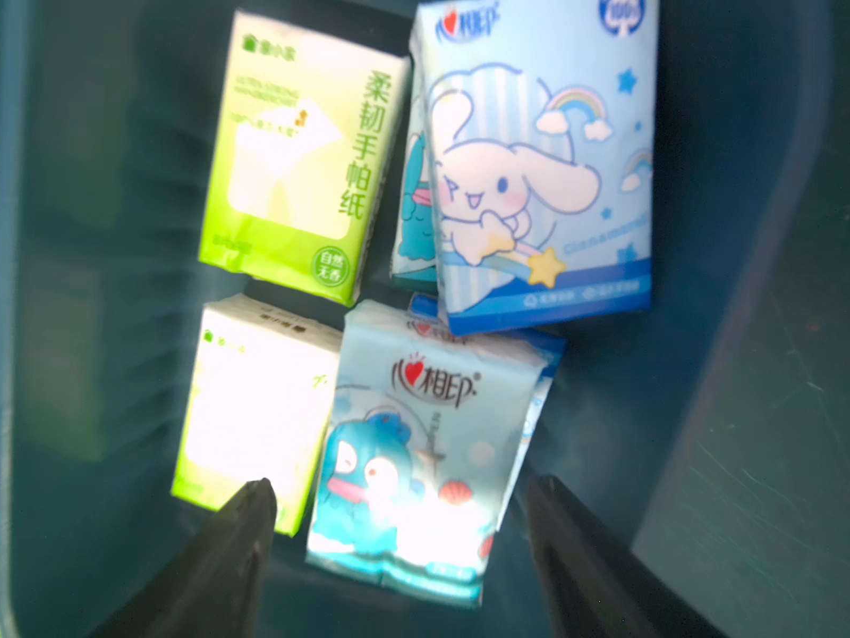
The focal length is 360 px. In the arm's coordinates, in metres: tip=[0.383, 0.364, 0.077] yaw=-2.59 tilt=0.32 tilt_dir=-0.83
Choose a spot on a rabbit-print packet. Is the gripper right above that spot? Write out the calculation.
Rabbit-print packet: pixel (538, 165)
Spot straight below the gripper: (396, 491)
Offset right in the image ≈ 0.034 m
Offset up in the image ≈ 0.082 m
Image right, in the arm's axes = (cos(yaw), sin(yaw)) = (cos(-2.59), sin(-2.59)) = (-0.852, -0.524)
Image up, in the arm's axes = (-sin(yaw), cos(yaw)) = (0.524, -0.852)
Move = offset right * image right + offset up * image up = 0.034 * (-0.852, -0.524) + 0.082 * (0.524, -0.852) = (0.014, -0.088) m
Goal = tip + move = (0.383, 0.364) + (0.014, -0.088) = (0.397, 0.276) m
Length of the move = sqrt(0.014^2 + (-0.088)^2) = 0.089 m
Lined up (within 0.02 m)? 0.089 >= 0.02, so no
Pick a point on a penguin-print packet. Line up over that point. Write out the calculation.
Penguin-print packet: pixel (423, 442)
Spot straight below the gripper: (396, 491)
Offset right in the image ≈ 0.008 m
Offset up in the image ≈ 0.014 m
Image right, in the arm's axes = (cos(yaw), sin(yaw)) = (cos(-2.59), sin(-2.59)) = (-0.852, -0.524)
Image up, in the arm's axes = (-sin(yaw), cos(yaw)) = (0.524, -0.852)
Move = offset right * image right + offset up * image up = 0.008 * (-0.852, -0.524) + 0.014 * (0.524, -0.852) = (0.001, -0.016) m
Goal = tip + move = (0.383, 0.364) + (0.001, -0.016) = (0.384, 0.348) m
Length of the move = sqrt(0.001^2 + (-0.016)^2) = 0.016 m
Lined up before moving (within 0.02 m)? 0.016 < 0.02, so yes
